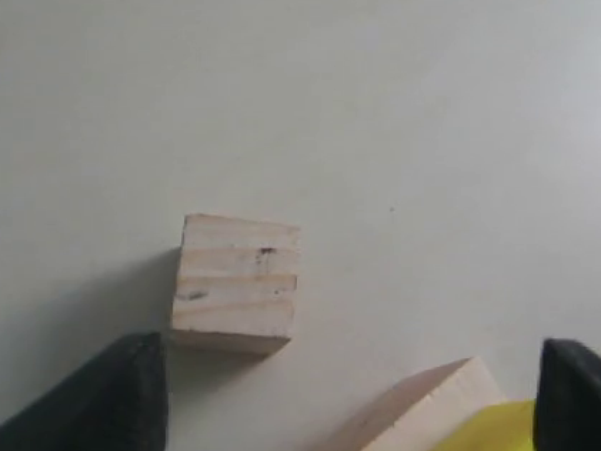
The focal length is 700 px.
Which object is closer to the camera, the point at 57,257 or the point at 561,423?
the point at 561,423

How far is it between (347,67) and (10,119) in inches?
6.87

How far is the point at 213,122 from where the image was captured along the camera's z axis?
367 millimetres

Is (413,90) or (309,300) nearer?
(309,300)

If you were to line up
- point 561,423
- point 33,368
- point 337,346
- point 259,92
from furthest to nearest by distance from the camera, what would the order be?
1. point 259,92
2. point 337,346
3. point 33,368
4. point 561,423

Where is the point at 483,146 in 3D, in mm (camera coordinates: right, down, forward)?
(105, -45, 395)

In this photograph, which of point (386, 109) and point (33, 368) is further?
point (386, 109)

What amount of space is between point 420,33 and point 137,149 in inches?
7.03

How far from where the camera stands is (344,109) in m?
0.385

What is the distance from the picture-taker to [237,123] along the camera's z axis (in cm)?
36.9

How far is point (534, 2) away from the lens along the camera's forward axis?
43.5 centimetres

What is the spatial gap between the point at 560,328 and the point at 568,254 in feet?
0.141

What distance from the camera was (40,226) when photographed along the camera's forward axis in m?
0.334

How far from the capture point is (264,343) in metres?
0.303

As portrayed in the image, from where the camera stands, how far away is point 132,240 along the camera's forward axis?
340 mm

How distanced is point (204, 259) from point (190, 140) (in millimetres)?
90

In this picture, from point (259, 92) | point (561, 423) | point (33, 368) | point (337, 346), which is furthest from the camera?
point (259, 92)

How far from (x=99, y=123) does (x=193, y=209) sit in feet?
0.206

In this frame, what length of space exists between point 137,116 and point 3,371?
5.23 inches

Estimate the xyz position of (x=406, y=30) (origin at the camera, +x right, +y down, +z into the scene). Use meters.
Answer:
(0.062, -0.115, 0.409)

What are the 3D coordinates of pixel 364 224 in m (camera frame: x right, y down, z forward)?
(0.034, 0.000, 0.366)

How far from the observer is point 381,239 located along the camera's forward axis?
0.365 metres

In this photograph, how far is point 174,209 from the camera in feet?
1.144
